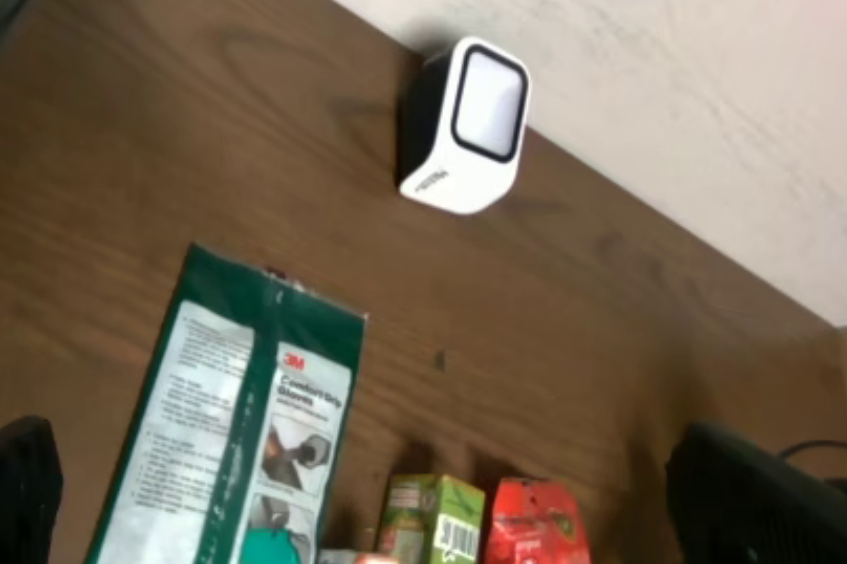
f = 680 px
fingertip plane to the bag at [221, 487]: 20.9 cm.
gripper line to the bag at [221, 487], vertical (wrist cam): Down by 23.8 cm.
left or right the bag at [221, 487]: Left.
